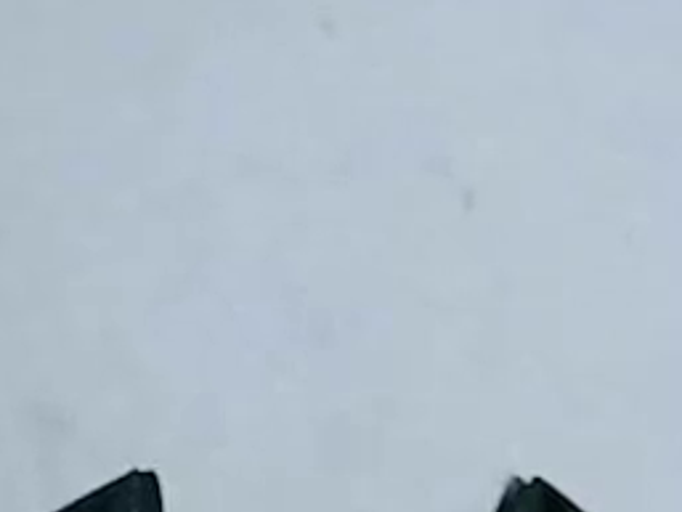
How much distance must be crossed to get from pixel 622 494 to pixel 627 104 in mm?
132

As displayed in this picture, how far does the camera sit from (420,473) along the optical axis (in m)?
0.298

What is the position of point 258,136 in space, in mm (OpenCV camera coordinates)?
(-24, -35, 355)

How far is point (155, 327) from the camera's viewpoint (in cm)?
31.3

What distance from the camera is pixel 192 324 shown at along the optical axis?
315 millimetres

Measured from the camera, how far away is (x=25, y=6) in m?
0.373

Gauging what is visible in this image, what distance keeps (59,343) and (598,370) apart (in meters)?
0.142

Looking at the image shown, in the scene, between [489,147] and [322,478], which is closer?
[322,478]

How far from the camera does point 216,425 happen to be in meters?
0.299

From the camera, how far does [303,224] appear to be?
0.339 metres

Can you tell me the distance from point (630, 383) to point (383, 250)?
75 mm

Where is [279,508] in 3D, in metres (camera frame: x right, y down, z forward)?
(-0.015, 0.062, 0.288)

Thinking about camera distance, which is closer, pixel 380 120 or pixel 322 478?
pixel 322 478

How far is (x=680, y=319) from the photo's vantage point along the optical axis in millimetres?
335

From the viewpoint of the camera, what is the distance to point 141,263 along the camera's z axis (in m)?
0.324

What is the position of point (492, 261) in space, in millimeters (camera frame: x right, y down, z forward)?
(42, 2, 339)

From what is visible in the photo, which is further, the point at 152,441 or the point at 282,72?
the point at 282,72

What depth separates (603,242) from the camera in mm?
347

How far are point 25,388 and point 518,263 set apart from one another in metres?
0.140

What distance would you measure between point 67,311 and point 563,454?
134 millimetres

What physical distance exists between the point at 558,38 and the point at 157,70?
127 mm
